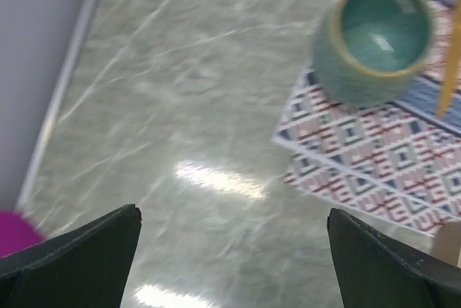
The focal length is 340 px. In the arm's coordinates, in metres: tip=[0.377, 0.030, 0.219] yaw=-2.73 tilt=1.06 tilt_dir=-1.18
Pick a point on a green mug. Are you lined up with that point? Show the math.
Green mug: pixel (373, 39)
Spot straight below the gripper: (237, 226)
Gap right in the image ≈ 0.144 m
Gap up in the image ≈ 0.198 m
Image right, in the arm's axes = (cos(yaw), sin(yaw)) = (cos(-2.73), sin(-2.73)) = (-0.916, -0.400)
Image up, in the arm's axes = (-sin(yaw), cos(yaw)) = (0.400, -0.916)
Move = gap right * image right + gap up * image up = 0.144 * (-0.916, -0.400) + 0.198 * (0.400, -0.916) = (-0.053, -0.239) m
Goal = tip + move = (0.377, 0.030) + (-0.053, -0.239) = (0.324, -0.209) m
Distance to move = sqrt((-0.053)^2 + (-0.239)^2) = 0.245 m
Lined up (within 0.02 m)? 0.245 >= 0.02, so no
